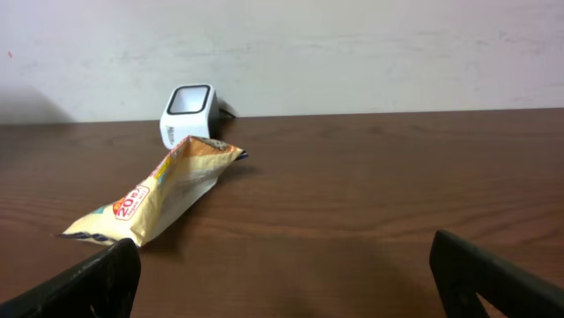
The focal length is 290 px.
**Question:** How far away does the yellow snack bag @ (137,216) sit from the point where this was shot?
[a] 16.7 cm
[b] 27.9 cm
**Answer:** [b] 27.9 cm

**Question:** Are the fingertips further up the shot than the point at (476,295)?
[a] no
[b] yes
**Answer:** [b] yes

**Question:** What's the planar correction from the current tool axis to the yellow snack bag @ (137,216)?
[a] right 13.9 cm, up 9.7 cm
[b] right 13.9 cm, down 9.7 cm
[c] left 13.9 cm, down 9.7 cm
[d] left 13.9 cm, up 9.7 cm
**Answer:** [c] left 13.9 cm, down 9.7 cm

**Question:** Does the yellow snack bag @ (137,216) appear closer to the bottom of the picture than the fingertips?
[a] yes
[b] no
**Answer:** [b] no

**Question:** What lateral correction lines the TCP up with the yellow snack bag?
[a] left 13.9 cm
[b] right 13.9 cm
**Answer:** [a] left 13.9 cm

